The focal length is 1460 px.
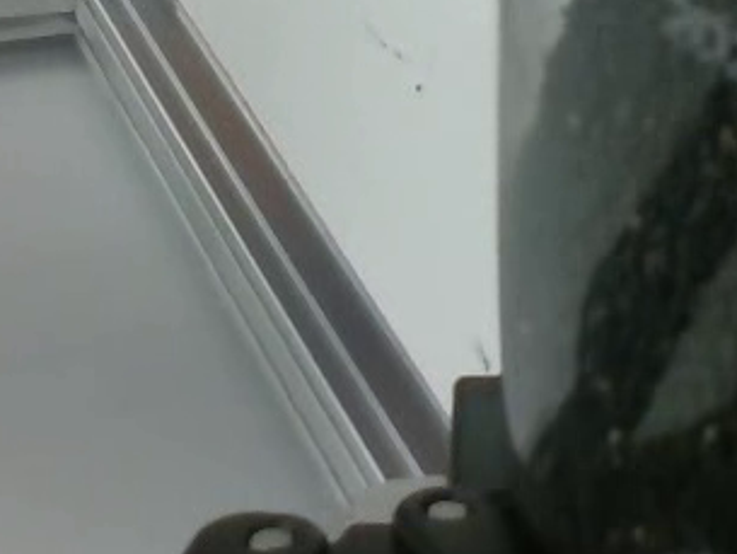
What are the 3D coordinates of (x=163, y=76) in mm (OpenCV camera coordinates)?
(-124, -122, 890)

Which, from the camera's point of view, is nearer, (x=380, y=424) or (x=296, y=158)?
(x=296, y=158)

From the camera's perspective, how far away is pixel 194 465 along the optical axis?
0.749m

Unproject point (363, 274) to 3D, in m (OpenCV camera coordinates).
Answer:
(-0.002, -0.001, 0.579)

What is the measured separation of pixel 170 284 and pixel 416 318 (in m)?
0.318

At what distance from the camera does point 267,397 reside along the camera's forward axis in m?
0.778

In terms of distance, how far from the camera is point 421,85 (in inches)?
19.94

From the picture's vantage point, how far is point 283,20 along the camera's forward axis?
0.598 m

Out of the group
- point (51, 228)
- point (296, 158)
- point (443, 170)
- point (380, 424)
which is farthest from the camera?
point (51, 228)

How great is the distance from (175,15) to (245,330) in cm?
24.5

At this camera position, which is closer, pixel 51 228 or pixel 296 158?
pixel 296 158

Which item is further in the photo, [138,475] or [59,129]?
[59,129]

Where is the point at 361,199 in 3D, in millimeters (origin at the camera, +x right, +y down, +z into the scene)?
(-3, -30, 568)

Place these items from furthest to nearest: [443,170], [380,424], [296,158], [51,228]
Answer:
1. [51,228]
2. [380,424]
3. [296,158]
4. [443,170]

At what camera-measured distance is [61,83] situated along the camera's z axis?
0.951 m

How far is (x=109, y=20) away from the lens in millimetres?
924

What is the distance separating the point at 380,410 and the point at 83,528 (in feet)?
0.486

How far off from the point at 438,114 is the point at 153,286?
36.7cm

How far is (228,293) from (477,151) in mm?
341

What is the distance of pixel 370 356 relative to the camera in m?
0.737

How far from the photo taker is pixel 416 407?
0.715 metres

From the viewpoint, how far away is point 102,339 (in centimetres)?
79.7

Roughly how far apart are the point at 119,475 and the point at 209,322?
0.112 m
